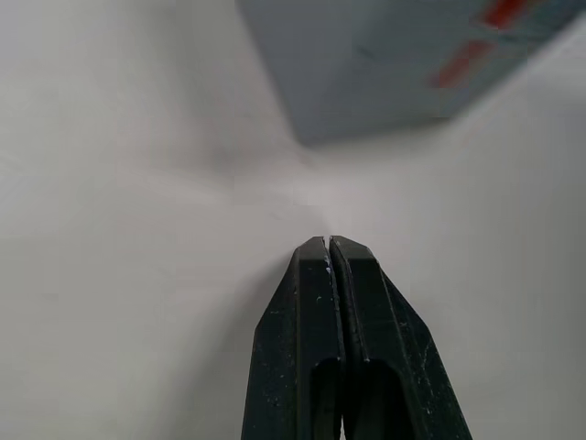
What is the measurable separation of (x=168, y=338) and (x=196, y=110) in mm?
65

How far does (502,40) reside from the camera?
9.2 centimetres

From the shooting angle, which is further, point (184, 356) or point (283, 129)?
point (283, 129)

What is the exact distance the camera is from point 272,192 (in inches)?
4.19

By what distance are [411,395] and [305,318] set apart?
0.069 feet

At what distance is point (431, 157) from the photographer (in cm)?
12.0

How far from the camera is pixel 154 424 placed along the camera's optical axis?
0.083m

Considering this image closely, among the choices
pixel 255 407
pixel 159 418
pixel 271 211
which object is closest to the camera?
pixel 255 407

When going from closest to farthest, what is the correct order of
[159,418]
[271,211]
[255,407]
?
[255,407], [159,418], [271,211]

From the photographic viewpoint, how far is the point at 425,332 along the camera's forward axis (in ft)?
0.212

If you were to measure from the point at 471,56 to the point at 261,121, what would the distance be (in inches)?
2.42

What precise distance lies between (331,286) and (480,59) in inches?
3.09

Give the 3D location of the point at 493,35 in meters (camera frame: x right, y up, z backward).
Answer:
(0.050, 0.046, -0.088)

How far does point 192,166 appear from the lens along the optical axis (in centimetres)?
10.2

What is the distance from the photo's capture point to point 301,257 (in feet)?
0.258

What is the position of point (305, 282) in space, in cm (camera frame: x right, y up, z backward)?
(0.2, -1.3, -7.1)

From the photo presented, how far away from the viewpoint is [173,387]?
87 mm

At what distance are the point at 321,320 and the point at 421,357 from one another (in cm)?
1.8

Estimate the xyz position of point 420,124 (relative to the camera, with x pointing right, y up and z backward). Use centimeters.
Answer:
(4.2, 3.1, -11.8)

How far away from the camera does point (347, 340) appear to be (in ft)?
0.211

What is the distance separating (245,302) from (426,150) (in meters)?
0.076

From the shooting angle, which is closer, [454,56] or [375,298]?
[375,298]

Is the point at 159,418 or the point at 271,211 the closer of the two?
the point at 159,418
